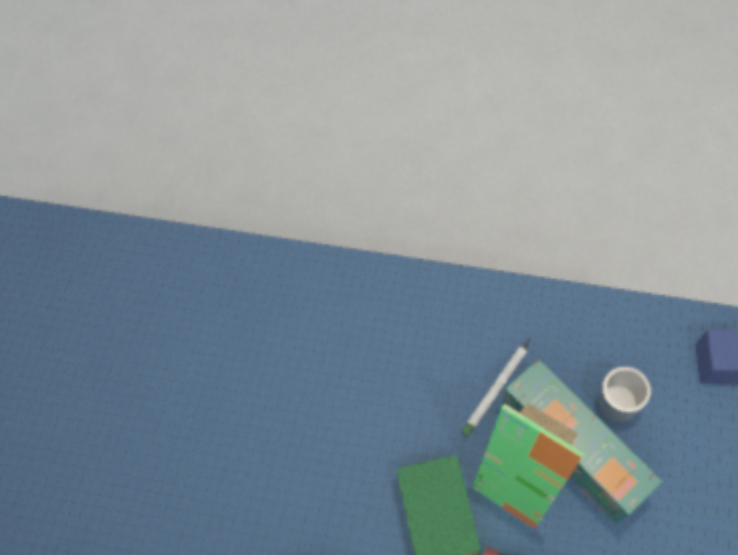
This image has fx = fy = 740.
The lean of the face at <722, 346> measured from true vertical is 90°.
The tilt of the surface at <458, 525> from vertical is 90°.
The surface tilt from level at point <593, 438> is 0°.
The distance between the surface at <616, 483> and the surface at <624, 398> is 12 centimetres.
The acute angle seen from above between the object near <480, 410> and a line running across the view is 53°.
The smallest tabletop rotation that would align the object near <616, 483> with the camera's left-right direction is 51°.
